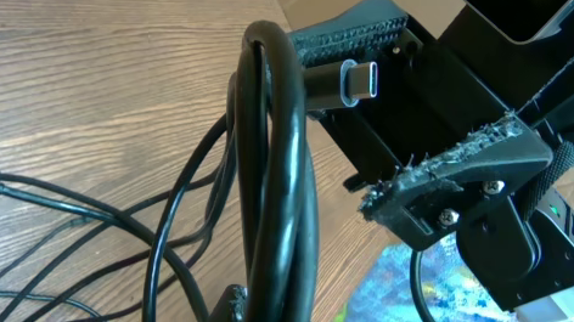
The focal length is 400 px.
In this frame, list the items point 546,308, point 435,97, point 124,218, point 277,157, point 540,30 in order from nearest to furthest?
point 277,157 → point 540,30 → point 435,97 → point 546,308 → point 124,218

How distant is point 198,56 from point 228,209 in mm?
257

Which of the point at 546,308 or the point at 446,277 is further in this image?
the point at 446,277

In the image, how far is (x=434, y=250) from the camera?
0.915m

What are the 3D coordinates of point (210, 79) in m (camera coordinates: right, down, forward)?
(-0.124, -0.132, 0.640)

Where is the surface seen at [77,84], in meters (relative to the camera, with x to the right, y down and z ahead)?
(-0.250, -0.091, 0.458)

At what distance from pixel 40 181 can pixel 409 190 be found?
0.389 m

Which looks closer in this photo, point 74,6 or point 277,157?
point 277,157

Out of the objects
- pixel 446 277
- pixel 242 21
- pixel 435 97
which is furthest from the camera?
pixel 446 277

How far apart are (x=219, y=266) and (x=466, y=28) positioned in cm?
43.5

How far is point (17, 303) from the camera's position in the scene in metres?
0.340

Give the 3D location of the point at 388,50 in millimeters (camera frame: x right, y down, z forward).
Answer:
(48, -53, 193)

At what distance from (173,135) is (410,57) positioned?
417 mm

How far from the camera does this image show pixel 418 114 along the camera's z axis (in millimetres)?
189

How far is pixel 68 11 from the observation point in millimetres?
482

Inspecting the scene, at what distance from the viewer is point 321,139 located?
84.1cm

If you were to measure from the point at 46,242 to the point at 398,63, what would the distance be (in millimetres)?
367

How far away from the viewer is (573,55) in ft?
0.539

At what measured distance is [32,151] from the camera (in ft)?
1.291

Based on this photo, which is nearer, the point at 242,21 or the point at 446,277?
the point at 242,21

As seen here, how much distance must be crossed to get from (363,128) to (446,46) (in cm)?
5.2

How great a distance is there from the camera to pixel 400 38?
0.189 meters

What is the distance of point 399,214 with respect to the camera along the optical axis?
0.149 meters
